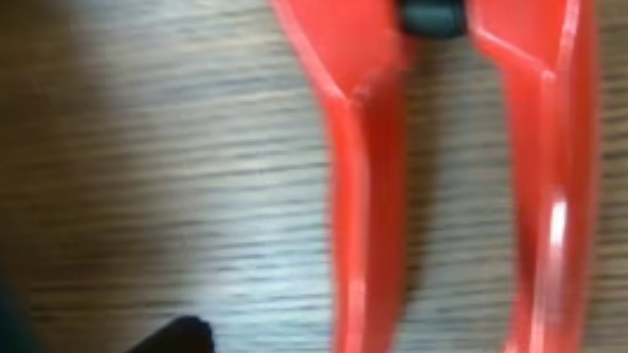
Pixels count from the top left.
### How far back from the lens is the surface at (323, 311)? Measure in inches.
6.4 inches.

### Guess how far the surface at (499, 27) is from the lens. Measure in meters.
0.106 meters.

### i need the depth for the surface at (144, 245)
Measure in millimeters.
168 millimeters.

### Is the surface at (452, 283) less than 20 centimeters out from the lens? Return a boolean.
True

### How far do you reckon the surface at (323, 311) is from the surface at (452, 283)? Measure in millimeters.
28 millimeters.

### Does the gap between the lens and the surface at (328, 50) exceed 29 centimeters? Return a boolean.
False

